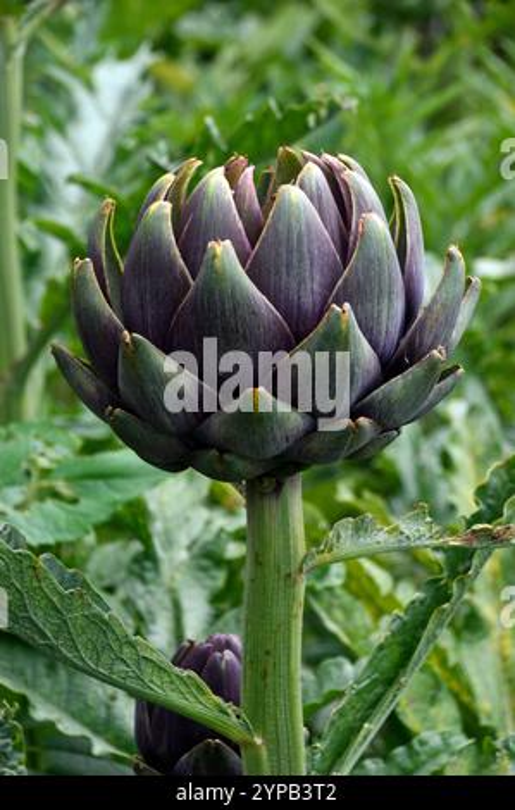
Measured from the camera, the broad green leaf at column 391, row 669 is 71.7 cm away.
The small artichoke bud at column 188, row 735 and the broad green leaf at column 391, row 669 sit about 6.8 cm from each other.
Seen from the camera, the artichoke at column 257, row 307 lies at a depth of 62.2 cm.
The thick green stem at column 274, row 628 measures 1.5 cm across.
The depth of the small artichoke bud at column 188, row 735 is 71.8 cm.
